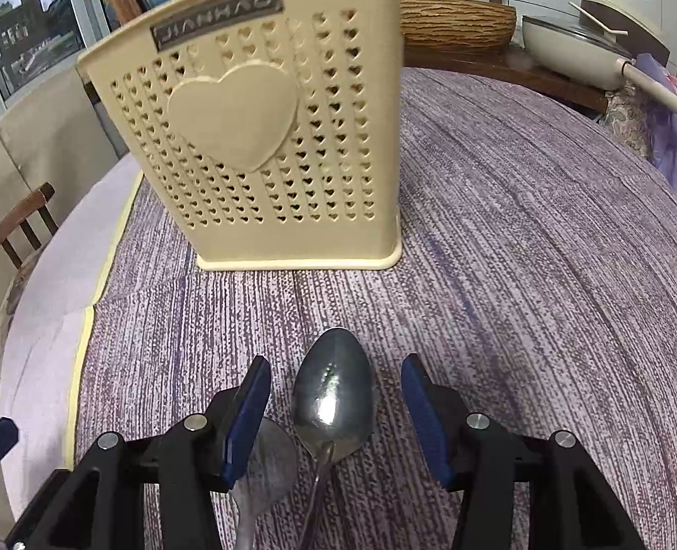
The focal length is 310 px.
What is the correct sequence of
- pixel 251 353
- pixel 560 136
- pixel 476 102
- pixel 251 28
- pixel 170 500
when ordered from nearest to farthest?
pixel 170 500 → pixel 251 28 → pixel 251 353 → pixel 560 136 → pixel 476 102

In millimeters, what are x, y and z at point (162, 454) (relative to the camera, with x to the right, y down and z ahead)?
(-44, 44, 59)

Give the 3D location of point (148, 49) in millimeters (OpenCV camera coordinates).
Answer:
(-73, -88, 80)

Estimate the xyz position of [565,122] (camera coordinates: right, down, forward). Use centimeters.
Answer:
(29.3, -19.9, 28.9)

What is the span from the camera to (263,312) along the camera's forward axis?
0.166 metres

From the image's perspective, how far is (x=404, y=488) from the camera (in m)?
0.102

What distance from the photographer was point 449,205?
0.202 meters

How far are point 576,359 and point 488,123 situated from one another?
0.267 metres

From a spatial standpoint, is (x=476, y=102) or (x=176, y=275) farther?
(x=476, y=102)

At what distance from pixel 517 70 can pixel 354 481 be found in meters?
0.711

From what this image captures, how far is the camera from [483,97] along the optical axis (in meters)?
0.339

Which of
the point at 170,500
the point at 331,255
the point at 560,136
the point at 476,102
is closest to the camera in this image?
the point at 170,500

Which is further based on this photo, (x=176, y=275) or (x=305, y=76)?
(x=176, y=275)

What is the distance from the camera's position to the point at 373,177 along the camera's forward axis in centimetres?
13.0

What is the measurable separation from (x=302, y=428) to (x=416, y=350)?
6.4cm

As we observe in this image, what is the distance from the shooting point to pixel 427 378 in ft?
0.324

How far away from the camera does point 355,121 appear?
0.357 ft

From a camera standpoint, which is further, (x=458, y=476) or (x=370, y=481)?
(x=370, y=481)

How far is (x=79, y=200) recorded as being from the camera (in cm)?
65.9

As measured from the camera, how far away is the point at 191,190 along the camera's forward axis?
143 mm

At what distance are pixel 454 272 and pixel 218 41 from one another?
15.9cm

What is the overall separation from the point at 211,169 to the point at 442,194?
15.5 cm

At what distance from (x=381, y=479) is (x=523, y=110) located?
41.9 cm
